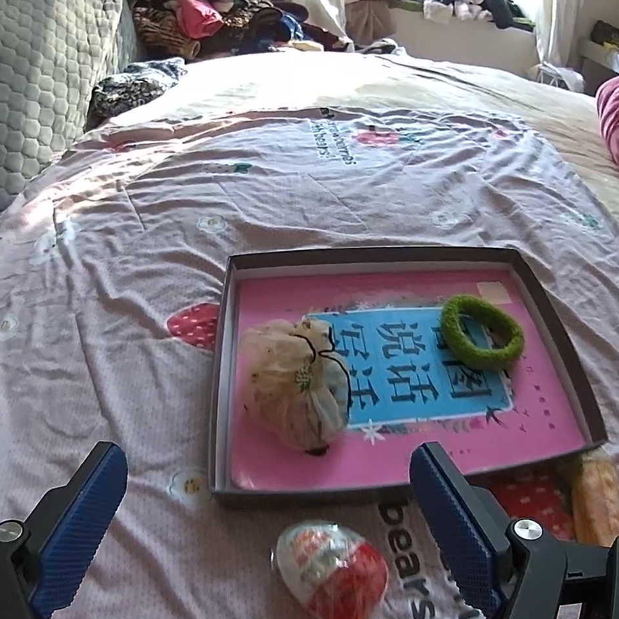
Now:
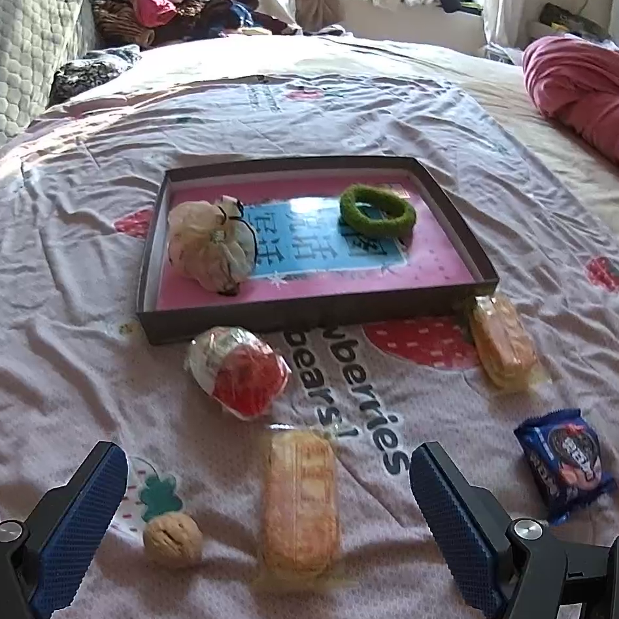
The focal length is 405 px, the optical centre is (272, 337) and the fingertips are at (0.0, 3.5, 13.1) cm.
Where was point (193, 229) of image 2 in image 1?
[275, 371]
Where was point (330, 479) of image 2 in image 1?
out of view
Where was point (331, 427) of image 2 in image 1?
out of view
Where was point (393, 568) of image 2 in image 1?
out of view
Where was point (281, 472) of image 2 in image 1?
out of view
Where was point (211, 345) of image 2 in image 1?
[308, 560]
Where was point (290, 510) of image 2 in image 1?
out of view
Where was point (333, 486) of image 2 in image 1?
out of view
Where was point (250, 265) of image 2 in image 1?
[343, 418]
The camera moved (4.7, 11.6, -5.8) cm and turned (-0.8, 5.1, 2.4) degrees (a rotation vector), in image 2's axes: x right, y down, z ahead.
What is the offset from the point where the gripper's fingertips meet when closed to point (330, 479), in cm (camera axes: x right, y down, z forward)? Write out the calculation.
In image 1: out of view, so can't triangulate
Depth by eye ≈ 21.4 cm
Right of the camera ≈ 3.2 cm
Down from the camera ≈ 7.9 cm
From the fingertips = (right, down, depth) - fingertips = (3.2, 7.9, 21.4) - (0.0, 3.5, 13.1) = (3.2, 4.4, 8.3) cm
Between the fingers? no
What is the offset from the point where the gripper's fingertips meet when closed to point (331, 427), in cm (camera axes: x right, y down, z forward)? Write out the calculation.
In image 1: out of view, so can't triangulate
Depth by eye ≈ 26.6 cm
Right of the camera ≈ 4.0 cm
Down from the camera ≈ 6.0 cm
From the fingertips = (right, down, depth) - fingertips = (4.0, 6.0, 26.6) - (0.0, 3.5, 13.1) = (4.0, 2.5, 13.5) cm
Between the fingers? no
